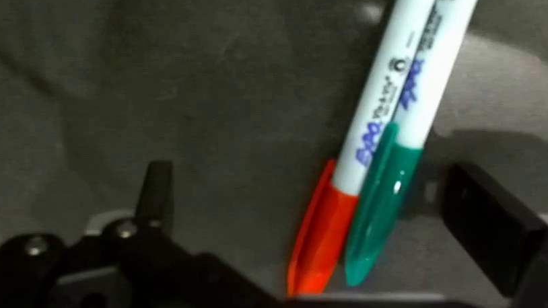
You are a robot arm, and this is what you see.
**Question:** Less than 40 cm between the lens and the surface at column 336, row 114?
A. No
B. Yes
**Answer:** B.

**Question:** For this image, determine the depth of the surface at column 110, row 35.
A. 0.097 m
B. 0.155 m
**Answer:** B.

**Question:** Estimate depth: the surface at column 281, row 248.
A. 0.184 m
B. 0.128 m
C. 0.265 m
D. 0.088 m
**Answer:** A.

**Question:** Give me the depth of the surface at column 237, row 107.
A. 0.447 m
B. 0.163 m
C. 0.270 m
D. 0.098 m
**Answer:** B.

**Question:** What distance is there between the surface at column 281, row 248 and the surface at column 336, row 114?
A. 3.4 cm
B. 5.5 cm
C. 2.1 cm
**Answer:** B.

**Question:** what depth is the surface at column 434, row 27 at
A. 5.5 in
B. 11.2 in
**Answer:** A.

